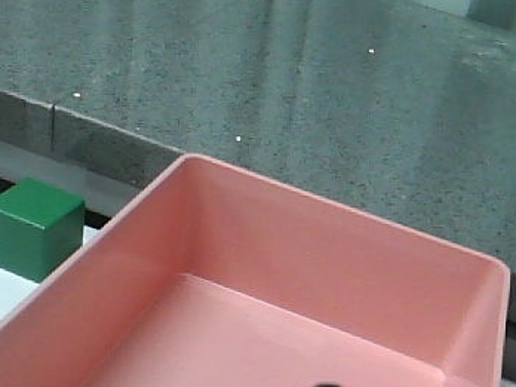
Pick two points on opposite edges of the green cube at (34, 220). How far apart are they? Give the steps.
Physical span: about 6.6 cm
Opposite edges: (14, 271), (48, 186)
Span in pixels = sqrt((48 - 14)^2 + (271 - 186)^2) = 92 px
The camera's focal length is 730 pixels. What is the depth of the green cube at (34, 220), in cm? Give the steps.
Distance = focal length * physical span / span in pixels = 730 * 6.6 / 92 = 52.4 cm
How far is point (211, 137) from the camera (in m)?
0.560
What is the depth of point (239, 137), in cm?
57.2
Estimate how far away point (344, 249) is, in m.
0.514
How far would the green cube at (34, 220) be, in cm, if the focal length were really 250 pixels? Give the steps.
Distance = focal length * physical span / span in pixels = 250 * 6.6 / 92 = 17.9 cm
